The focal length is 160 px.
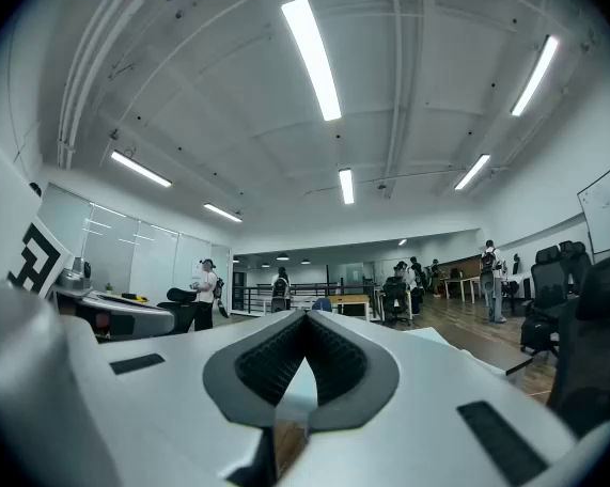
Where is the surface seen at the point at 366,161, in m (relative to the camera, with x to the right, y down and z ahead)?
(1.320, -1.739, 3.056)

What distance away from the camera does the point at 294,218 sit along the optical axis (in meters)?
4.982

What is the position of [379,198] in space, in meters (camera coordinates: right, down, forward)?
(2.150, -1.295, 4.258)

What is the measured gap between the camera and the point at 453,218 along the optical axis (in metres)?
3.443

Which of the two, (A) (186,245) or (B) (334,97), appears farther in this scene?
(A) (186,245)

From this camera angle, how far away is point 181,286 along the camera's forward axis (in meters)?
3.454

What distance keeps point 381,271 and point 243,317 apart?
4702mm

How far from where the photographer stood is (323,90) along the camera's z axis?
112.5cm

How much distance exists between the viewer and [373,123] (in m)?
2.137

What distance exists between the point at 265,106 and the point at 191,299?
278.7cm

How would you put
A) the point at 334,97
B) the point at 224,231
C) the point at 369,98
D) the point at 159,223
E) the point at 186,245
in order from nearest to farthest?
the point at 334,97, the point at 369,98, the point at 159,223, the point at 186,245, the point at 224,231

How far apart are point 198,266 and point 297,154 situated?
3.876 metres

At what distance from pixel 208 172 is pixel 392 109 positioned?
3.959 m

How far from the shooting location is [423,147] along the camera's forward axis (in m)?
2.379

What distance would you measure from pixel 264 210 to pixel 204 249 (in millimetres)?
2287

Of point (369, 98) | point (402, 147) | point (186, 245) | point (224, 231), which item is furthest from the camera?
point (224, 231)

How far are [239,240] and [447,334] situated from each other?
19.964 feet

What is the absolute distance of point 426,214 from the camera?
12.276 ft

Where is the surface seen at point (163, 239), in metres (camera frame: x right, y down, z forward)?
(-3.412, -0.047, 3.205)

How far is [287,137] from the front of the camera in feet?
8.361

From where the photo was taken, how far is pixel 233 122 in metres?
2.166

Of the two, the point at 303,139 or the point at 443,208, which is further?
the point at 443,208

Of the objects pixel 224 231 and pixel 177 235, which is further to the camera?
pixel 224 231
